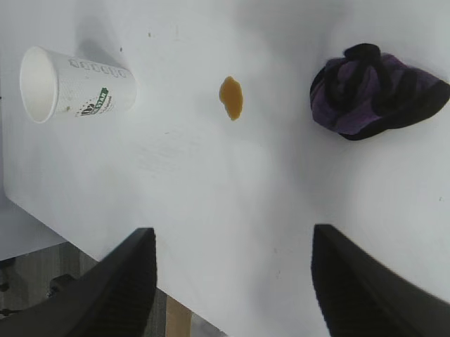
Depth to the cup, please.
A. 49 cm
B. 35 cm
C. 69 cm
D. 97 cm
B

Need to know how long the stain near column 230, row 93 is before moving on.
A. 2 cm
B. 9 cm
C. 4 cm
C

